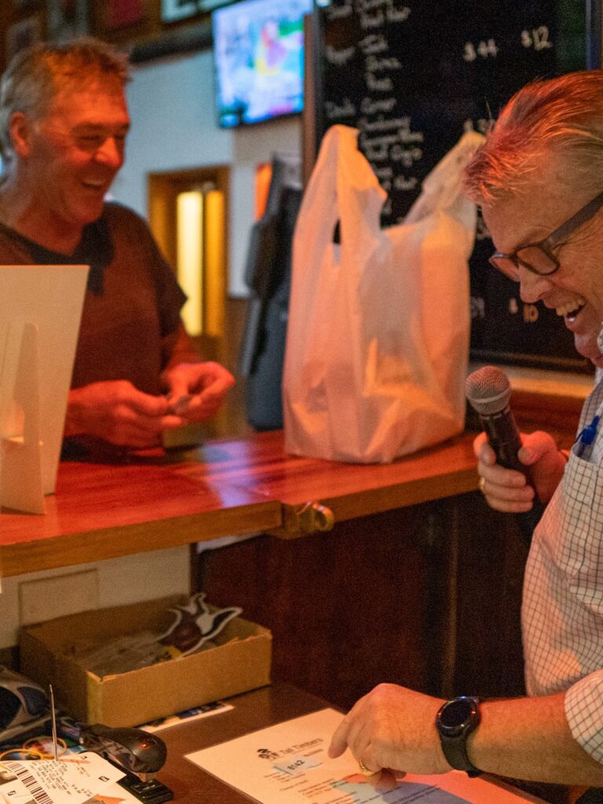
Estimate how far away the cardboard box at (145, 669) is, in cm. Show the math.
Endpoints: (28, 677), (271, 634)
Actual size ≈ 36.7 cm
Apparent size = √((271 - 28)² + (677 - 634)²) = 247 px
Focal length ≈ 1030 px
Depth = focal length · actual size / apparent size = 1030 · 36.7 / 247 = 153.0 cm
